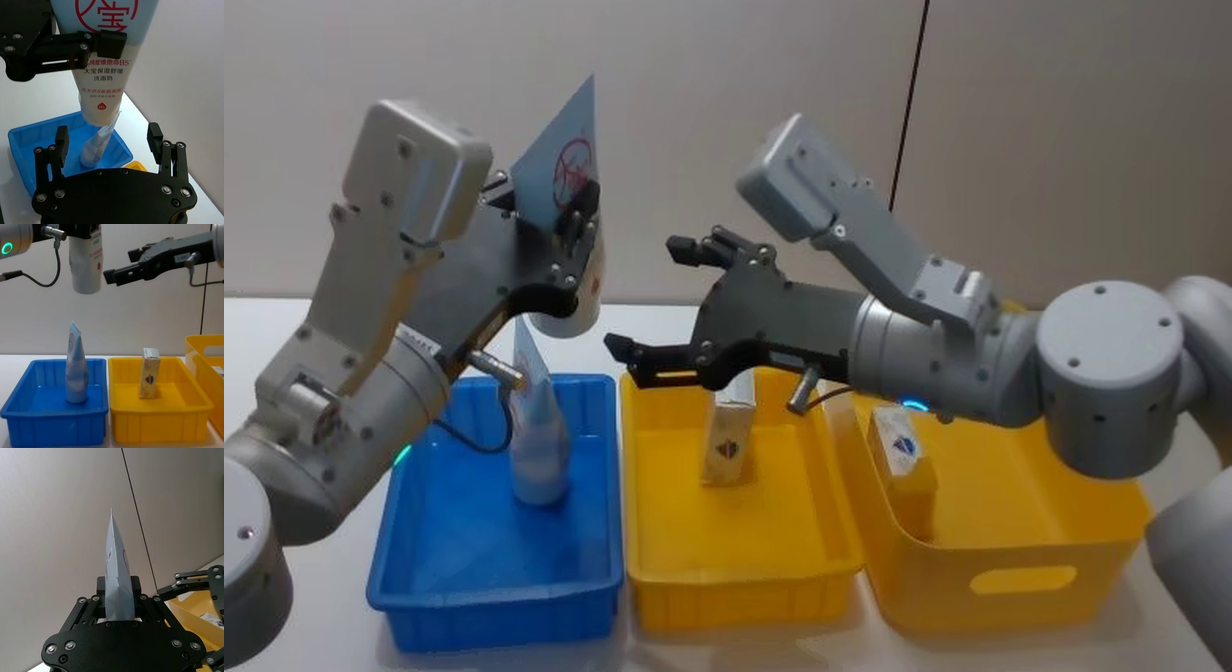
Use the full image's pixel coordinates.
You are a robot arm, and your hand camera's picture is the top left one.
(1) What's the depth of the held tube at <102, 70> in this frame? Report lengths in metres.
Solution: Approx. 0.144 metres
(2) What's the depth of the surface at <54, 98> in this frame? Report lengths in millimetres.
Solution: Approx. 575 millimetres
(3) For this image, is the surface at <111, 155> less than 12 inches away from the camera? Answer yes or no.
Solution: No
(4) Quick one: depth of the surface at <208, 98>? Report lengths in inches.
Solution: Approx. 19.0 inches
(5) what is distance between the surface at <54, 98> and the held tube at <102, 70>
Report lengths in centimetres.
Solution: Approx. 46.6 centimetres
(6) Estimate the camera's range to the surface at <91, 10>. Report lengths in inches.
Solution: Approx. 4.7 inches
